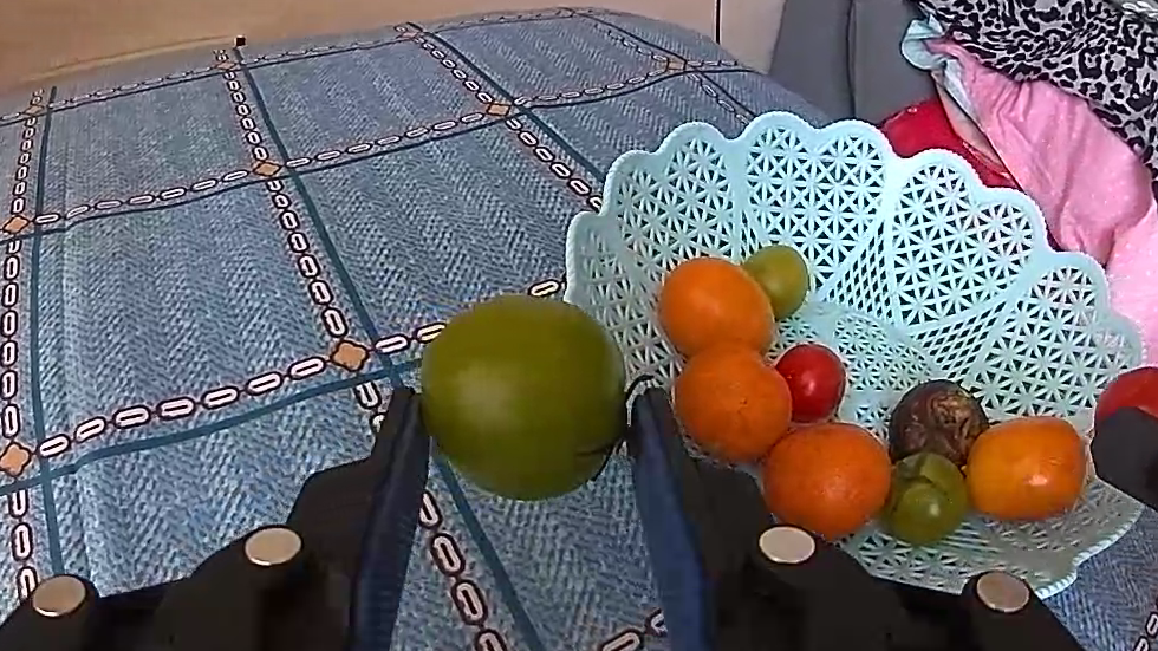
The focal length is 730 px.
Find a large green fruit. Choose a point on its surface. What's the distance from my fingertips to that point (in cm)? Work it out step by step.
Where the fingertips would meet: pixel (522, 419), depth ≈ 13.1 cm
Large green fruit: pixel (524, 397), depth ≈ 10.9 cm
Ahead = object depth - fingertip depth = 10.9 - 13.1 = -2.2 cm
Right of the fingertips ≈ 0.0 cm
Down from the fingertips ≈ -0.9 cm
Distance = sqrt(ahead^2 + right^2 + down^2) = sqrt((-2.2)^2 + 0.0^2 + (-0.9)^2) = 2.4 cm
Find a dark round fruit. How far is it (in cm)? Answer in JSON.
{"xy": [937, 421], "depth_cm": 20.8}
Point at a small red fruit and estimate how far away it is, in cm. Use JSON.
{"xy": [811, 383], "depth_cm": 22.2}
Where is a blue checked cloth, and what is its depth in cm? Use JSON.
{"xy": [119, 306], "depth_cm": 24.5}
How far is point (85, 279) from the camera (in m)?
0.25
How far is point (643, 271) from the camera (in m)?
0.26
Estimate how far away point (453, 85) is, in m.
0.41
